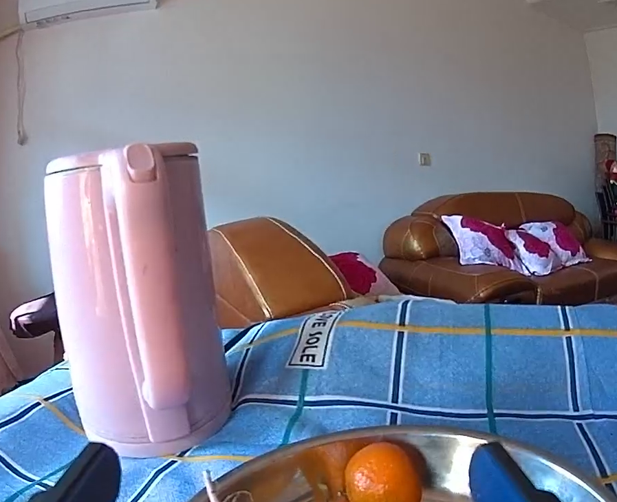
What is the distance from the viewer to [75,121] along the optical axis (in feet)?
6.529

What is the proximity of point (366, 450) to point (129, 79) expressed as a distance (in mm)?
2403

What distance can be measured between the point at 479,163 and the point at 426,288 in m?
1.370

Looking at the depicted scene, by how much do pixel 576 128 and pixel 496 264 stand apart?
252.6 cm

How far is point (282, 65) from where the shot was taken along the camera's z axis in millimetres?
2416

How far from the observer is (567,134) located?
344.7 cm

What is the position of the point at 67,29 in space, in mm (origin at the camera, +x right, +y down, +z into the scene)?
(-1333, -1351, 1898)

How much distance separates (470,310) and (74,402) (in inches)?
14.74

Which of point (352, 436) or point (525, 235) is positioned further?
point (525, 235)

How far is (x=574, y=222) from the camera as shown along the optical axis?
120.02 inches

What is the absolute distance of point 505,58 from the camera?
3.097 m

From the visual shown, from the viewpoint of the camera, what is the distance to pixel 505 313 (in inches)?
13.73

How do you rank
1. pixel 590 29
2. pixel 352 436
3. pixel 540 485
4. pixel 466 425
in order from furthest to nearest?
1. pixel 590 29
2. pixel 466 425
3. pixel 352 436
4. pixel 540 485

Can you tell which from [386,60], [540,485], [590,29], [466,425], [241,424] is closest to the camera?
[540,485]

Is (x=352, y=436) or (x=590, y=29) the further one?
(x=590, y=29)

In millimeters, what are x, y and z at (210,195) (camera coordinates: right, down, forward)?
(-548, -320, 2325)

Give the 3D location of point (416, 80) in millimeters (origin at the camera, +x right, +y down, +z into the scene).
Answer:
(761, -1234, 2773)

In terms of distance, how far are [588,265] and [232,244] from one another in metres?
2.432

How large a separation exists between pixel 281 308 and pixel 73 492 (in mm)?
1077

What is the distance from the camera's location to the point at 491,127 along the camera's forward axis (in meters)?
3.050

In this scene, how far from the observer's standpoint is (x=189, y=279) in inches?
11.22

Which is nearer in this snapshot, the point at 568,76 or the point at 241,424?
the point at 241,424

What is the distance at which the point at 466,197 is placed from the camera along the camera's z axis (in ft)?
8.968
